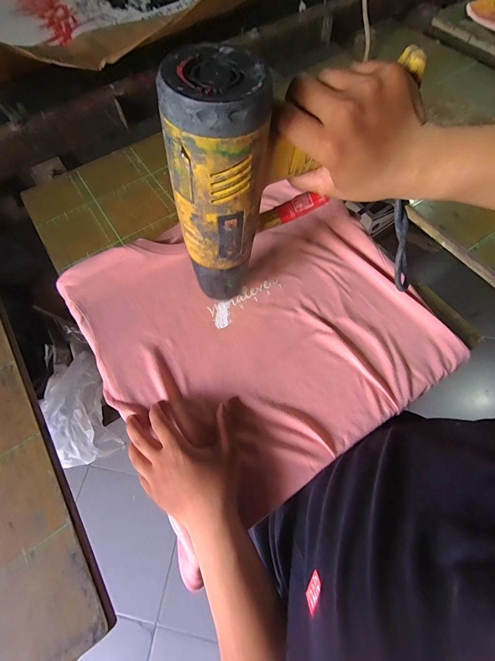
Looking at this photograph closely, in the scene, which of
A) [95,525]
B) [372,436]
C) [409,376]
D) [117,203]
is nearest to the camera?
[372,436]

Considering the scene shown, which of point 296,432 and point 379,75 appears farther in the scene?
point 296,432

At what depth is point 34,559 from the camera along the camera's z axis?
286 millimetres

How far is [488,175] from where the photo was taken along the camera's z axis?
0.688 feet

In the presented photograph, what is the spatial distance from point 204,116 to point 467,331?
14.47 inches

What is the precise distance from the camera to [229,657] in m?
0.240

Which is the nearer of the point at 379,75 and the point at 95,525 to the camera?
the point at 379,75

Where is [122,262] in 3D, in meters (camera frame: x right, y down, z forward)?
(-0.169, -0.091, 0.414)

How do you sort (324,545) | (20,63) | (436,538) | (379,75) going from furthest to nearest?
(20,63) → (324,545) → (379,75) → (436,538)

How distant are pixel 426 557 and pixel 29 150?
736 millimetres

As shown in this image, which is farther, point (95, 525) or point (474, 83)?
point (95, 525)

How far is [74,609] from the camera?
0.885 ft

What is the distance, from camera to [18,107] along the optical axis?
1.897 ft

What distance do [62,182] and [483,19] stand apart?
37.28 inches

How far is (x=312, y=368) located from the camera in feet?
1.152

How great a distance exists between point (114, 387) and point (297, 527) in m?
0.242

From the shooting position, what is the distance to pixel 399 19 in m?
0.790

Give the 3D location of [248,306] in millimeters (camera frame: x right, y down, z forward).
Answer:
(1, -31, 394)

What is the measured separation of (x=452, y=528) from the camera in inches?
6.57

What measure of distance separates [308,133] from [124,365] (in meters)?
0.301

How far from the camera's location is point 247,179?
8.38 inches

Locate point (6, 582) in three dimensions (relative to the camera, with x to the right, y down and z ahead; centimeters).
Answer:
(-22.1, 23.0, 28.0)

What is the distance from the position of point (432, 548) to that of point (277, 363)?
217mm
